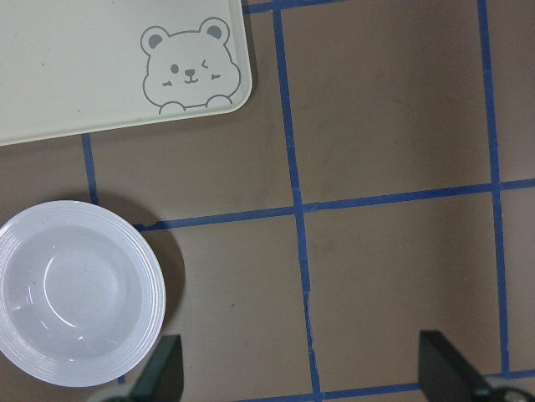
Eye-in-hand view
the plate located at (82, 289) camera depth: 0.48 metres.
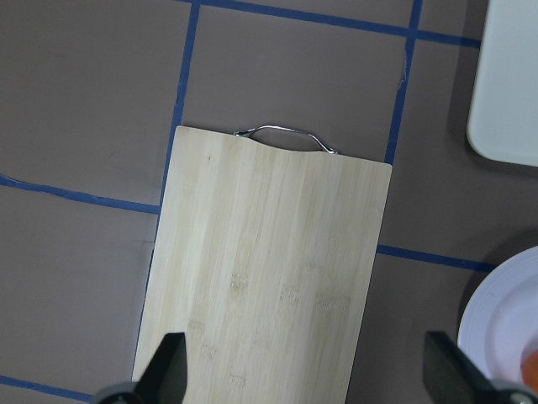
the plate located at (498, 336) camera depth: 0.42 metres.
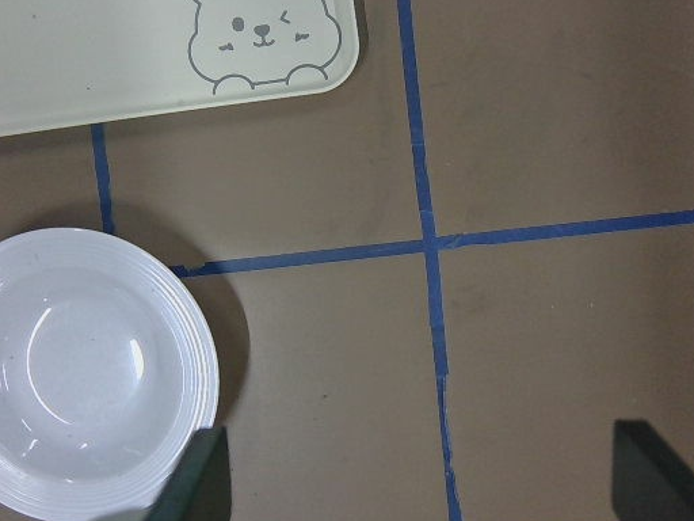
the plate located at (76, 376) camera depth: 0.49 metres.
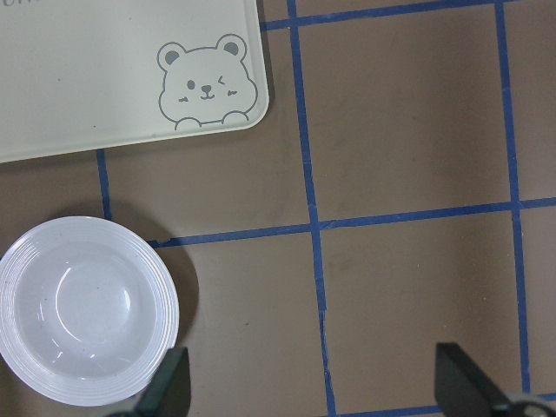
the plate located at (89, 310) camera depth: 0.49 metres.
